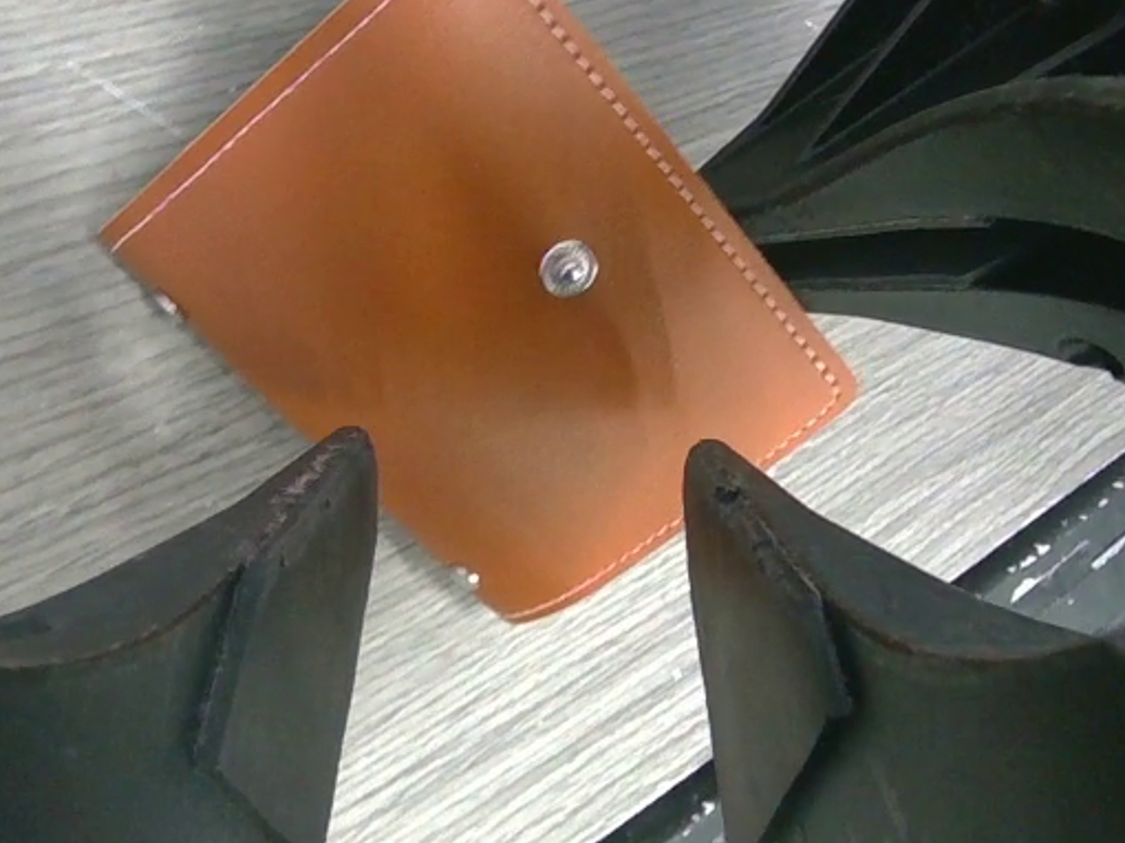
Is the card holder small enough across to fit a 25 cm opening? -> Yes.
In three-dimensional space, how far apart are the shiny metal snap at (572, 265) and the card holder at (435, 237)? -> 2.2 cm.
